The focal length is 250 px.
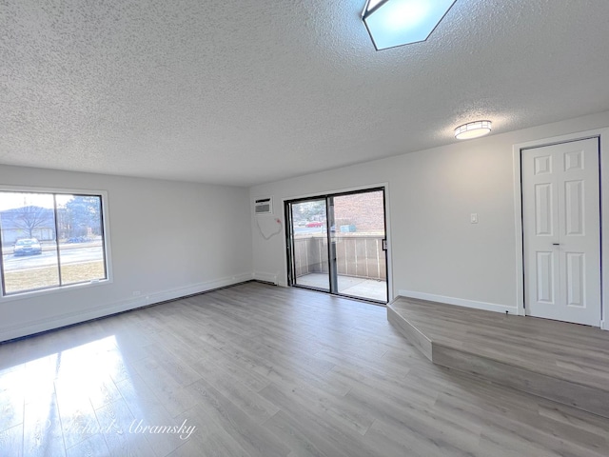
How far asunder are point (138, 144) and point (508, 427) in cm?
416

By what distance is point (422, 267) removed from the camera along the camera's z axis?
3.65 metres

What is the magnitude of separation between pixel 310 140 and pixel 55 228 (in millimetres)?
4141

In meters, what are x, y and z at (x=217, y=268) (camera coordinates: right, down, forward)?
(-2.02, 0.92, 5.70)

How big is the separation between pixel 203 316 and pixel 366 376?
9.15 feet

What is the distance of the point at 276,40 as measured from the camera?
1312 mm

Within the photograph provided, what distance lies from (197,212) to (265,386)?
411cm

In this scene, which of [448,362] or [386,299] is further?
[386,299]

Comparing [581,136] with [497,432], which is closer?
[497,432]

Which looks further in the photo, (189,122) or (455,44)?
(189,122)

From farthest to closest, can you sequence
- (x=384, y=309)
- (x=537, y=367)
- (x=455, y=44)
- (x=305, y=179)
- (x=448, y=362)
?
(x=305, y=179), (x=384, y=309), (x=448, y=362), (x=537, y=367), (x=455, y=44)

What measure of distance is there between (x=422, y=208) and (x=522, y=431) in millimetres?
2576

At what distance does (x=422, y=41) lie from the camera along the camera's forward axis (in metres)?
1.35

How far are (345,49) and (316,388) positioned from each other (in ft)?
8.34

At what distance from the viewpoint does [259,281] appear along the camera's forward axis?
619cm

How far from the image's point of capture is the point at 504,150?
2977 mm

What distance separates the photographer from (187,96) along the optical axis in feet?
6.00

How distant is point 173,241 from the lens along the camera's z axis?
4.98 metres

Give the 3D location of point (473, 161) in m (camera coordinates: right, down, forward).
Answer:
(2.18, -0.87, 3.17)

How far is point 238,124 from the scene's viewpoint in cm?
237

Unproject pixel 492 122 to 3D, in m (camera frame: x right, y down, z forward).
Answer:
(2.01, -1.13, 2.62)

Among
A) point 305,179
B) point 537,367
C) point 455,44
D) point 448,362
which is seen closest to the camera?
point 455,44

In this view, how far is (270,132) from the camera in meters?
2.63
